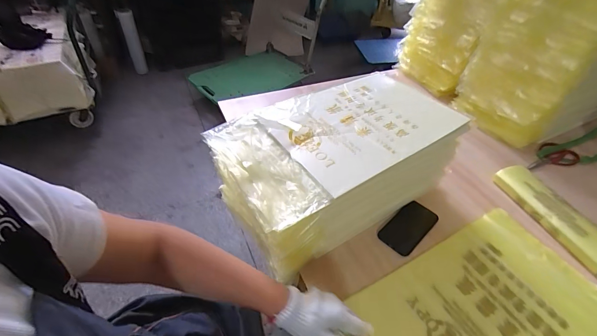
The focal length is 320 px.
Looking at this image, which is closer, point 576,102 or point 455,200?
point 455,200

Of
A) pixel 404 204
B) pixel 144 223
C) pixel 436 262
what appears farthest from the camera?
pixel 404 204

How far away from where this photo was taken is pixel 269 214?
1.672 feet

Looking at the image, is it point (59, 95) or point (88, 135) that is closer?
point (59, 95)

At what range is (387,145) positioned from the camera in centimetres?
61.4

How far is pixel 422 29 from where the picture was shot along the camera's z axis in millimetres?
1193

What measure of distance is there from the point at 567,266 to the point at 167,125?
247.9 cm

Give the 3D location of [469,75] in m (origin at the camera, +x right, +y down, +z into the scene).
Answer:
(0.581, -0.313, 1.084)

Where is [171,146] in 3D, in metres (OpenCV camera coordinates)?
(-0.911, -0.153, 2.294)

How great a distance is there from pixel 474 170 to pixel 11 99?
2595 millimetres

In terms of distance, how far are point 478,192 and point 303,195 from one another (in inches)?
22.31

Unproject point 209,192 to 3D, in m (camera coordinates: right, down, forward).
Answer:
(-0.543, 0.150, 1.958)

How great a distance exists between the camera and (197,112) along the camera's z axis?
2.650 m

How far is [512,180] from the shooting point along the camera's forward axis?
85.2cm

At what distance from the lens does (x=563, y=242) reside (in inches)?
29.01

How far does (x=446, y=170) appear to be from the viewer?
0.790 meters

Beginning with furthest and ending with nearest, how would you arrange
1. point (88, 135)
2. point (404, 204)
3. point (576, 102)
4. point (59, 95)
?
point (88, 135), point (59, 95), point (576, 102), point (404, 204)

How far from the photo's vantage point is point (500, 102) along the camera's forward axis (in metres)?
1.015

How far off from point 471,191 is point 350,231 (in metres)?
0.405

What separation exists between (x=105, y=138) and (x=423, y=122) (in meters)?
2.412

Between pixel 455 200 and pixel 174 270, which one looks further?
pixel 455 200

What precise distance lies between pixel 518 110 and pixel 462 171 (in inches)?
11.66

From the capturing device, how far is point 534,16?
2.817 feet
